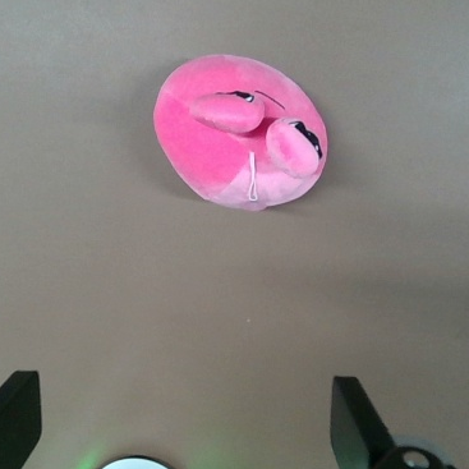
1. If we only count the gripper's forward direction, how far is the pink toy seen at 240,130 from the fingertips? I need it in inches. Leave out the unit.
10.6
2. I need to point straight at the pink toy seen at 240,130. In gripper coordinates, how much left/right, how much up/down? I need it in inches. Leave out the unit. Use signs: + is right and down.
(1.2, -4.5)
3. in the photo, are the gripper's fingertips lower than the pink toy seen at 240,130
yes
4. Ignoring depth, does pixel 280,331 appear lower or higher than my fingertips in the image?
higher
